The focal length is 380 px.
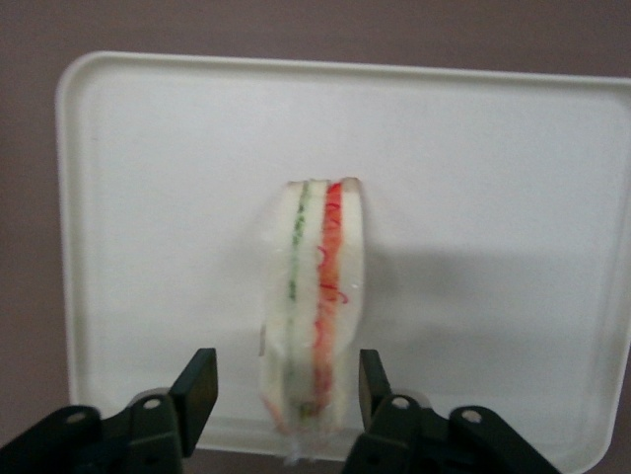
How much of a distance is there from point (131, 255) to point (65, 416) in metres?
0.175

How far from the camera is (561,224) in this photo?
0.815 ft

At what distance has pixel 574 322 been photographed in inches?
10.16

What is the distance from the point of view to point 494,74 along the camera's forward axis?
0.773 feet

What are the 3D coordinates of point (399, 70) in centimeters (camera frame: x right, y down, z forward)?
(5.1, -10.7, 23.8)

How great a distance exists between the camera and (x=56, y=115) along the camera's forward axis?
25.1 cm

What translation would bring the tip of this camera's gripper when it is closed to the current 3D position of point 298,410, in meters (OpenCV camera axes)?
(0.001, 0.038, 0.041)

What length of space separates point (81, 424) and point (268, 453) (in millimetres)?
211

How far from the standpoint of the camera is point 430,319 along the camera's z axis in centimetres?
26.2

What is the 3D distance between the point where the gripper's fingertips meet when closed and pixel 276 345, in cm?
3.9

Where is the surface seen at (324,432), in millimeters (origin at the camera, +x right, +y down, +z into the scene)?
(4, 106, 212)

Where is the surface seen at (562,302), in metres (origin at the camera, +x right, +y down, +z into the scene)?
(0.165, 0.041, 0.256)

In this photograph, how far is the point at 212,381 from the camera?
15.3 centimetres

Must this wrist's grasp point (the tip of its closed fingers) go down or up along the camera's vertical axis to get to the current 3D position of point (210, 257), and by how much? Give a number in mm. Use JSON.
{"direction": "up", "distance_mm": 42}

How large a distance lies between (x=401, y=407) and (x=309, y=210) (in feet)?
0.416

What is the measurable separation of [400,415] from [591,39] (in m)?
0.256

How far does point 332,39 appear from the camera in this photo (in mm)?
238

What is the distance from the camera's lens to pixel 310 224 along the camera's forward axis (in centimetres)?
20.9

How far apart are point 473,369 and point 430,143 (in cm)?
15.8

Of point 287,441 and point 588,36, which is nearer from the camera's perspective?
point 588,36

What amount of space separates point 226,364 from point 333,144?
0.170 metres

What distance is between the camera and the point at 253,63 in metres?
0.240

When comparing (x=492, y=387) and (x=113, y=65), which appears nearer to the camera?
(x=113, y=65)

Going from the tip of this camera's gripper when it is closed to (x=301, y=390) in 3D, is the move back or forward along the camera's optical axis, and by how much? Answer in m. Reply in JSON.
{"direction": "forward", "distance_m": 0.039}

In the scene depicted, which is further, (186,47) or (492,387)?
(492,387)
